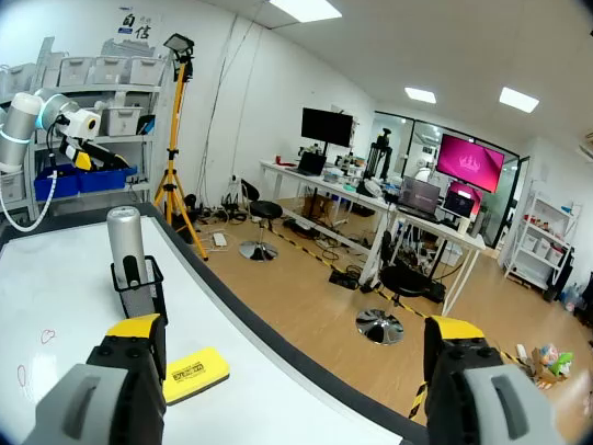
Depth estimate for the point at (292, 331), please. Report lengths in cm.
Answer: 134.1
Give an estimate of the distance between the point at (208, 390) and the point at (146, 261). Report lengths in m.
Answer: 0.224
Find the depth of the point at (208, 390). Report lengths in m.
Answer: 0.231
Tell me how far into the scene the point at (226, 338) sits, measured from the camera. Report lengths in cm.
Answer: 33.0
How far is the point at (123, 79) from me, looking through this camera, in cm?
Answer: 119.3
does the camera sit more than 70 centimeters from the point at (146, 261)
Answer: Nope.
